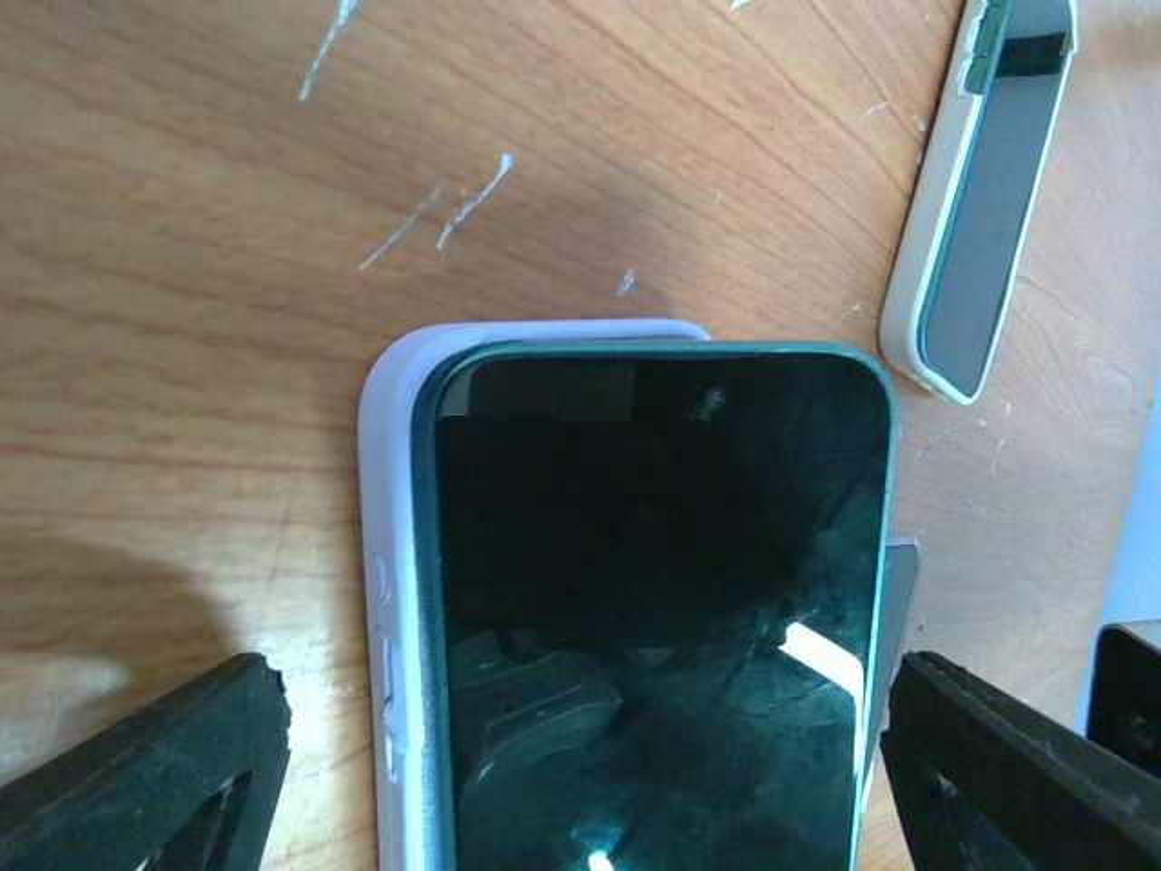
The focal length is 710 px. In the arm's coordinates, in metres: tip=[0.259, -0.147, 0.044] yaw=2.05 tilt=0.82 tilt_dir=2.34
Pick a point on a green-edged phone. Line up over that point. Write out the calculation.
Green-edged phone: at (653, 581)
Going straight down, the gripper lands at: (551, 678)
Offset right in the image ~ 0.014 m
Offset up in the image ~ 0.012 m
Image right, in the arm's axes = (cos(yaw), sin(yaw)) = (cos(2.05), sin(2.05)) = (-0.461, 0.887)
Image up, in the arm's axes = (-sin(yaw), cos(yaw)) = (-0.887, -0.461)
Move = offset right * image right + offset up * image up = 0.014 * (-0.461, 0.887) + 0.012 * (-0.887, -0.461) = (-0.017, 0.007) m
New position = tip + move = (0.259, -0.147) + (-0.017, 0.007) = (0.242, -0.140) m
Distance to move = sqrt((-0.017)**2 + 0.007**2) = 0.018 m
Lined up to begin with (within 0.02 m)? 0.018 < 0.02, so yes
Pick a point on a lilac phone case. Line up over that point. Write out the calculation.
Lilac phone case: at (390, 547)
Going straight down, the gripper lands at: (551, 678)
Offset right in the image ~ -0.014 m
Offset up in the image ~ 0.019 m
Image right, in the arm's axes = (cos(yaw), sin(yaw)) = (cos(2.05), sin(2.05)) = (-0.461, 0.887)
Image up, in the arm's axes = (-sin(yaw), cos(yaw)) = (-0.887, -0.461)
Move = offset right * image right + offset up * image up = -0.014 * (-0.461, 0.887) + 0.019 * (-0.887, -0.461) = (-0.010, -0.021) m
New position = tip + move = (0.259, -0.147) + (-0.010, -0.021) = (0.249, -0.168) m
Distance to move = sqrt((-0.010)**2 + (-0.021)**2) = 0.023 m
Lined up to begin with (within 0.02 m)? 0.023 >= 0.02, so no
